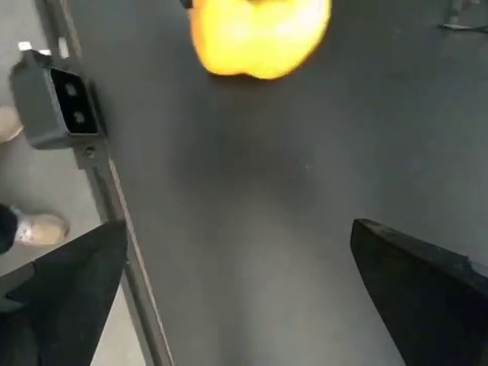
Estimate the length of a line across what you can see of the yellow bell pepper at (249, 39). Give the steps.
Real span ≈ 6.9 cm
Opposite edges: (192, 39), (320, 39)
Span in the image = 320 - 192 = 128 px
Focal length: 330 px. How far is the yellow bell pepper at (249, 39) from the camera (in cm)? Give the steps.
Distance from the camera = focal length × real span / span in the image = 330 × 6.9 / 128 = 17.8 cm
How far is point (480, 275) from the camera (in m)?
0.069
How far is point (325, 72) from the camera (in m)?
0.231
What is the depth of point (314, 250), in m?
0.244
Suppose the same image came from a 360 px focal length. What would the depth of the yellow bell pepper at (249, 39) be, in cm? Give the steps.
Distance from the camera = focal length × real span / span in the image = 360 × 6.9 / 128 = 19.4 cm
